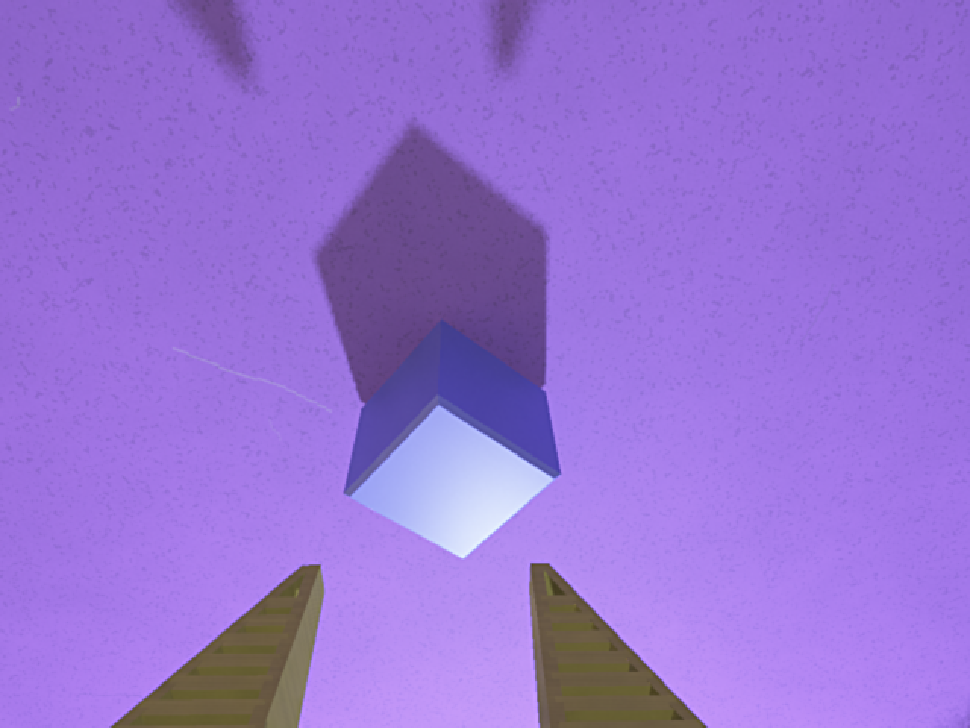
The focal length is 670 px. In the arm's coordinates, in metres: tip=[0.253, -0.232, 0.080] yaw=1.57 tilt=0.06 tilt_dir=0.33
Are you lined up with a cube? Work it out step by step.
Cube: at (452, 443)
Where the gripper would land: (431, 489)
Gap right in the image ≈ 0.006 m
Gap up in the image ≈ 0.016 m
Image right, in the arm's axes = (cos(yaw), sin(yaw)) = (cos(1.57), sin(1.57)) = (0.001, 1.000)
Image up, in the arm's axes = (-sin(yaw), cos(yaw)) = (-1.000, 0.001)
Move = gap right * image right + gap up * image up = 0.006 * (0.001, 1.000) + 0.016 * (-1.000, 0.001) = (-0.016, 0.006) m
Target = tip + move = (0.253, -0.232) + (-0.016, 0.006) = (0.237, -0.226) m
Length of the move = sqrt((-0.016)^2 + 0.006^2) = 0.017 m
Lined up (within 0.02 m)? 0.017 < 0.02, so yes
